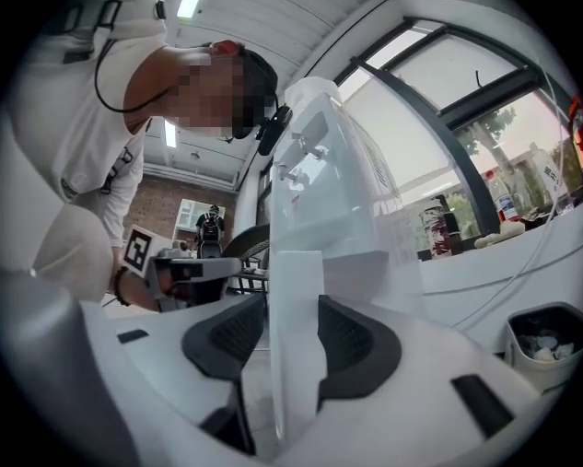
Looking at point (228,201) and point (192,244), what sits nearer the lens is point (192,244).
Seen from the camera, of point (394,169) and point (332,105) the further one is point (394,169).
Measured from the camera, point (353,221) is 17.5cm away.
In this image, the depth of point (377,172) is roughly 23.9cm.
Point (344,162) lies at roughly 20.1cm from the camera.
Straight-line distance, point (344,162) to point (353,221): 10.2cm.
